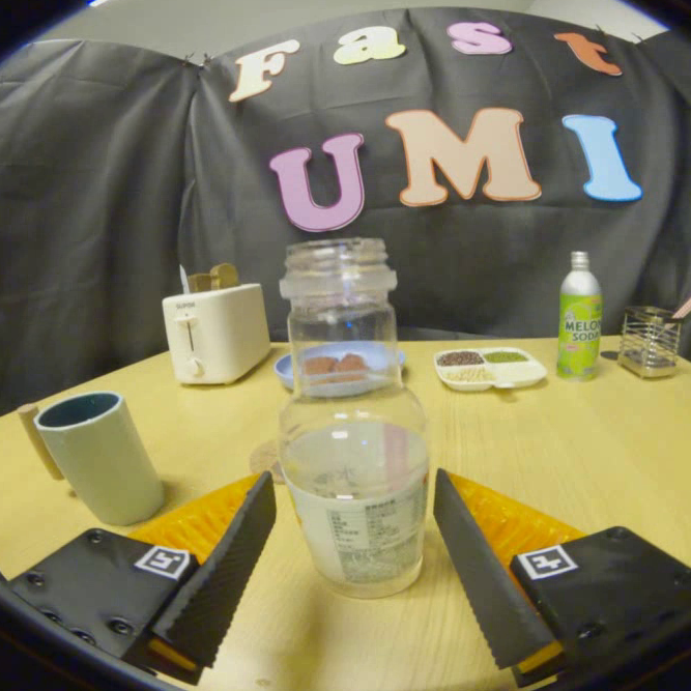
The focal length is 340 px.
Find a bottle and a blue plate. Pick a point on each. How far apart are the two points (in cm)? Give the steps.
Bottle: at (352, 450), depth: about 10.9 cm
Blue plate: at (371, 351), depth: about 11.1 cm
Difference across the image: about 3.8 cm
Depth difference = 11.1 - 10.9 = 0.2 cm
Distance = sqrt(difference across the image^2 + depth difference^2) = sqrt(3.8^2 + 0.2^2) = 3.8 cm
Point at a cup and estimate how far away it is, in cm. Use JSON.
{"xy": [85, 424], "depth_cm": 16.1}
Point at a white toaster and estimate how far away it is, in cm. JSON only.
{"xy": [219, 341], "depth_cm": 49.3}
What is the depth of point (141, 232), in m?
0.844
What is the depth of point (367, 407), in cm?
11.3
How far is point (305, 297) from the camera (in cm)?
10.9
